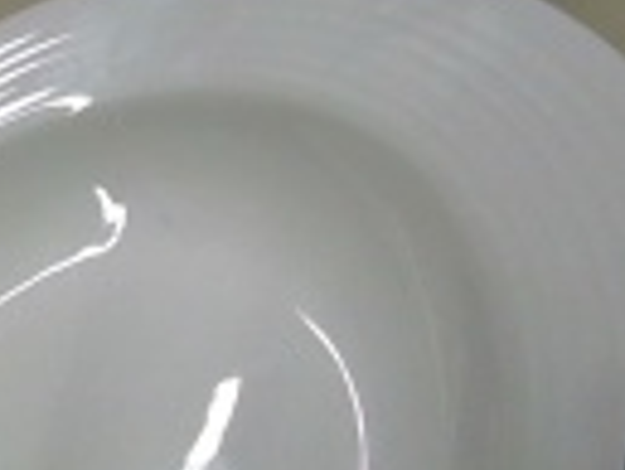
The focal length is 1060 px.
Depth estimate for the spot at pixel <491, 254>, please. about 15.5 cm
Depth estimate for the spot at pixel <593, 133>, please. about 15.3 cm
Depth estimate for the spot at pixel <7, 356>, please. about 21.4 cm
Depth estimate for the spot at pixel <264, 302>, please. about 20.0 cm
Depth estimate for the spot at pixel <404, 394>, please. about 17.2 cm
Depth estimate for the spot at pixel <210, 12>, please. about 20.7 cm
